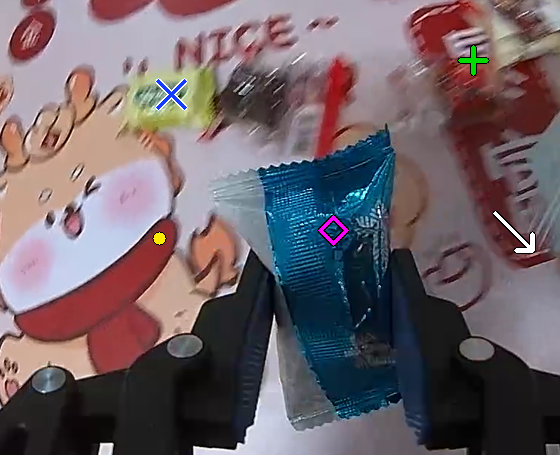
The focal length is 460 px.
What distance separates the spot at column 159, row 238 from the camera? 0.291 m.
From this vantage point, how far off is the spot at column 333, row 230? 0.109 m.
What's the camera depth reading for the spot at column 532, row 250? 0.258 m.
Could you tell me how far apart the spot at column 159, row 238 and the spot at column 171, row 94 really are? 0.098 m.
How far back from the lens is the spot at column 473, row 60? 0.264 m.
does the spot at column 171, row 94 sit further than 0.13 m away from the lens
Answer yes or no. Yes.
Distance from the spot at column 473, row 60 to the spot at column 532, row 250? 0.130 m.
